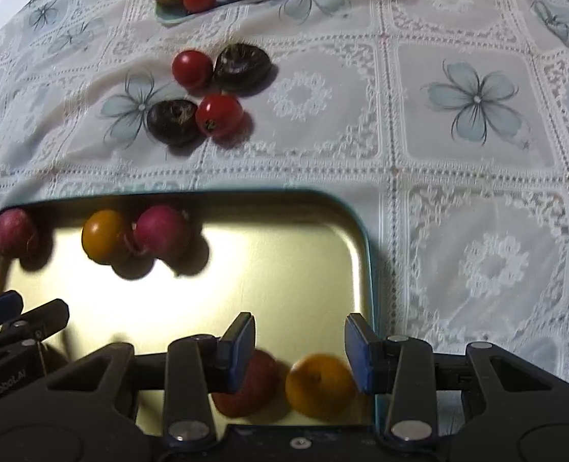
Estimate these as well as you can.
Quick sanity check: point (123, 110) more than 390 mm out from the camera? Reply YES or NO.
NO
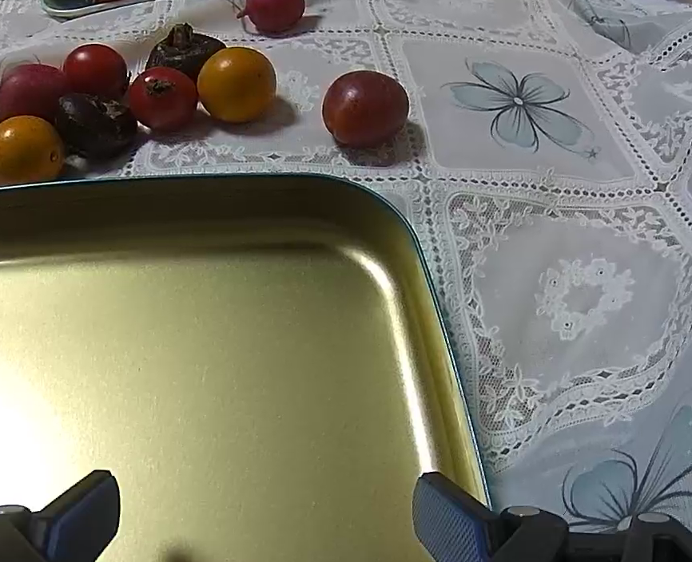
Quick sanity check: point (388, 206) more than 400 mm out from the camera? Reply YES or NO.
NO
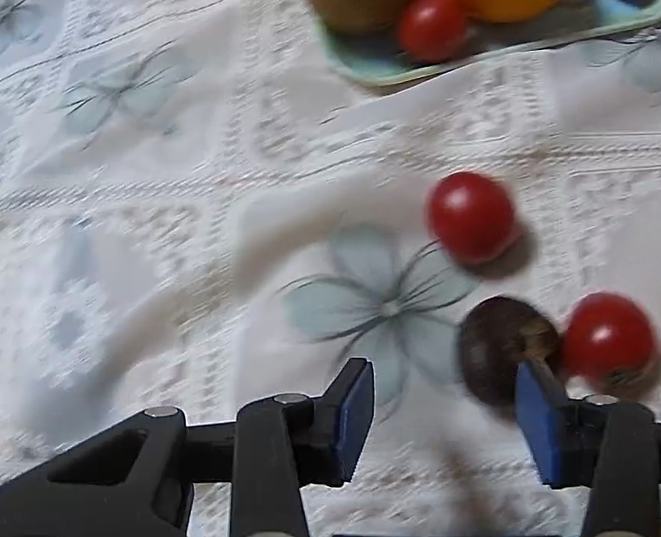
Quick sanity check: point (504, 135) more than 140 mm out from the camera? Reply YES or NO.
YES
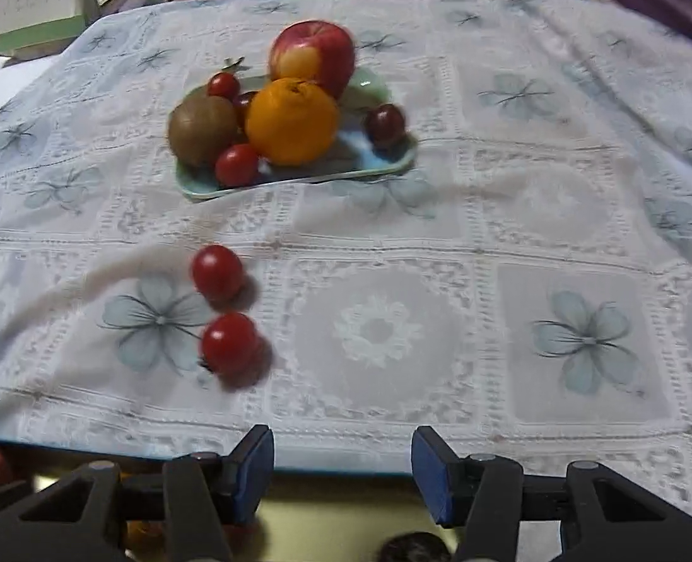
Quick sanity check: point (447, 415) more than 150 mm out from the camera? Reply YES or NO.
YES
